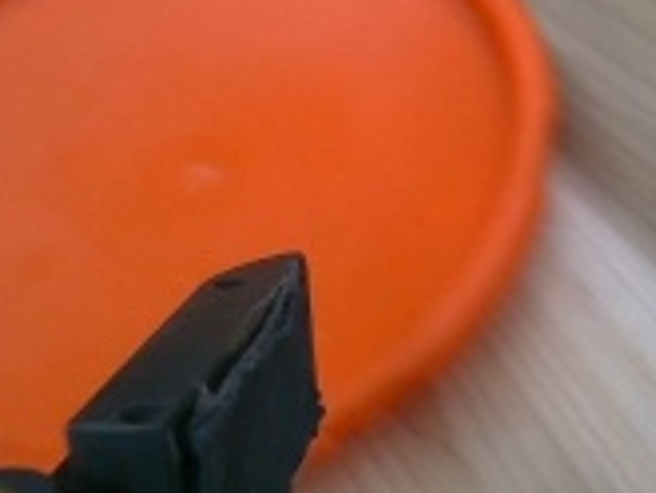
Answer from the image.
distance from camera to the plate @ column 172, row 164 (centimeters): 19.1
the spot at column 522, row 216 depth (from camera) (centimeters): 15.9
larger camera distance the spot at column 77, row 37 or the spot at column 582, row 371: spot at column 77, row 37
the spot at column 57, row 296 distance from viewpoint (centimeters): 17.9
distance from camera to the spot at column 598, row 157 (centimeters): 17.4
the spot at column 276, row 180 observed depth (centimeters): 18.4
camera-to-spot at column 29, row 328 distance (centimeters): 17.6
